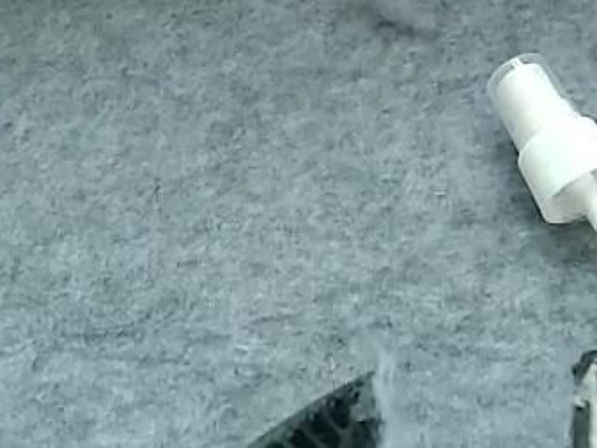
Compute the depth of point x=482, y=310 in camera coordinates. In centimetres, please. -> 19.4 centimetres.
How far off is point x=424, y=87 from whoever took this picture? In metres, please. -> 0.237 metres.
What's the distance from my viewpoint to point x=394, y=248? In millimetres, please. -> 212 millimetres.
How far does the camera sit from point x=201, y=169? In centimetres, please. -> 24.8 centimetres.
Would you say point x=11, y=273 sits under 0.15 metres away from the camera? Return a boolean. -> False
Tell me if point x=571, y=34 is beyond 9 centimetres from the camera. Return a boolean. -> True
